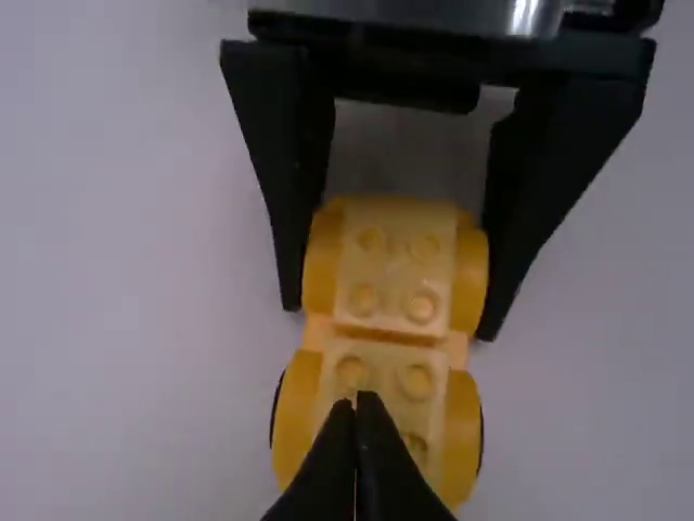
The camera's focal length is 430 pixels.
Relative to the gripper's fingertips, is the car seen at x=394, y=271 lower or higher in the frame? Higher
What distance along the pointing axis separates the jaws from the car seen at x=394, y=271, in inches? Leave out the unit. 1.3
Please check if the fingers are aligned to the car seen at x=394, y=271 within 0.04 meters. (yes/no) Yes
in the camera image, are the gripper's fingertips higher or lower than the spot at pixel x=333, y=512 Higher
